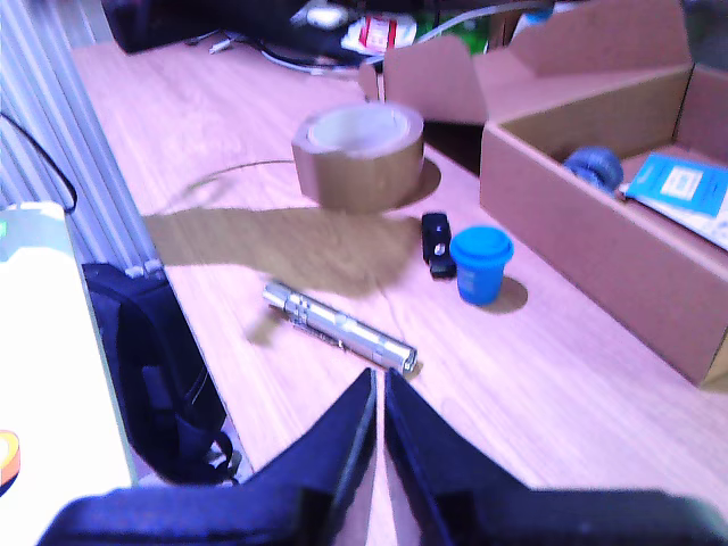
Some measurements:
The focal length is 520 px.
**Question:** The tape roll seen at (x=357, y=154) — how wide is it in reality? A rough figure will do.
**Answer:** 10 cm

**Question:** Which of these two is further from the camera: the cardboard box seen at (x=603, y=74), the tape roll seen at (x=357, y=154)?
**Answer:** The cardboard box

